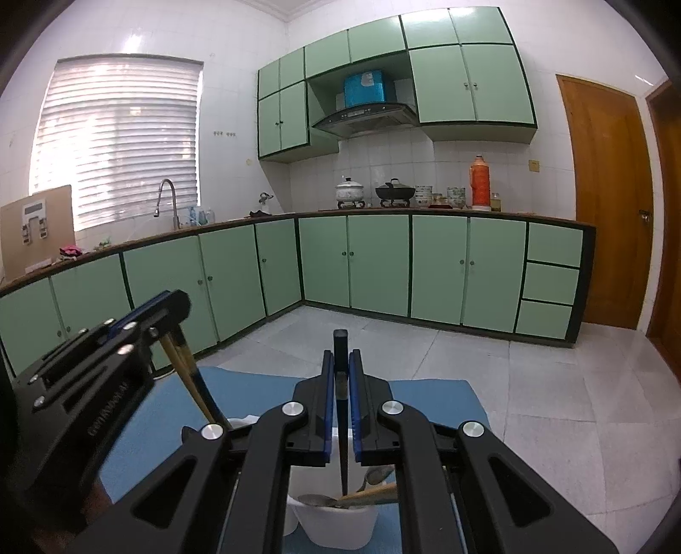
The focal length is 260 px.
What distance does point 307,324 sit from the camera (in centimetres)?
190.3

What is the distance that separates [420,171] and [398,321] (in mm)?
1211

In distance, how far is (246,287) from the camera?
1705 mm

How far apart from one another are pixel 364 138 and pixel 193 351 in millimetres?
2176

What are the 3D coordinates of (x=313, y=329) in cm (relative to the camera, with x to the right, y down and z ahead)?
(-18.8, 27.0, 182.8)

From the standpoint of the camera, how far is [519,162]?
145.3cm

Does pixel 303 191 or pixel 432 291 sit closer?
pixel 432 291

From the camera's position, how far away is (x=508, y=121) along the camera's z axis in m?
1.088

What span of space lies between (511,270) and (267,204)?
84.66 inches

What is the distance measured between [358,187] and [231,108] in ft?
4.744

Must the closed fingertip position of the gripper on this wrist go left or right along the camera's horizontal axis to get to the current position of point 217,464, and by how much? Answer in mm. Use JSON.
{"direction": "left", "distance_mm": 34}

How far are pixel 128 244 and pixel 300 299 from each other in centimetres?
148.7

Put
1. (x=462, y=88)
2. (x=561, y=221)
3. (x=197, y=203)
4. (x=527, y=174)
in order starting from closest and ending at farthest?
(x=561, y=221) < (x=462, y=88) < (x=527, y=174) < (x=197, y=203)

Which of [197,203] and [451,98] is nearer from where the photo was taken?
[451,98]

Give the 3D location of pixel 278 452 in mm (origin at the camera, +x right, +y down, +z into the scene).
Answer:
(-17, 44, 60)

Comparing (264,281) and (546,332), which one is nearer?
(546,332)

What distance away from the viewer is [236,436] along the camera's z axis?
2.77 inches

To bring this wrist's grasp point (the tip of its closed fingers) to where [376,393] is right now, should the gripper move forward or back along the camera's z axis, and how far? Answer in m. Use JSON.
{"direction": "back", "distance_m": 0.040}

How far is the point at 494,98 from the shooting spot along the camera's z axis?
107.0cm

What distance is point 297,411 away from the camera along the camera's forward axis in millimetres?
76

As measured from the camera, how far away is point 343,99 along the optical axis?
204.0cm

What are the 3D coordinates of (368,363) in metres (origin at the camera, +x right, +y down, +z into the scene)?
(0.152, 0.393, 1.376)

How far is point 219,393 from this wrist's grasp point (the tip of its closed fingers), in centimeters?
38.4

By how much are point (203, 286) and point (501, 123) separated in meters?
2.062

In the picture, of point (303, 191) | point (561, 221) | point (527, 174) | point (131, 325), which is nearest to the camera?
point (131, 325)

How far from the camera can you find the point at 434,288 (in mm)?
1602

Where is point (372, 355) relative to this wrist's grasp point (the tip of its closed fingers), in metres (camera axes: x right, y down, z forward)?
(0.180, 0.328, 1.322)
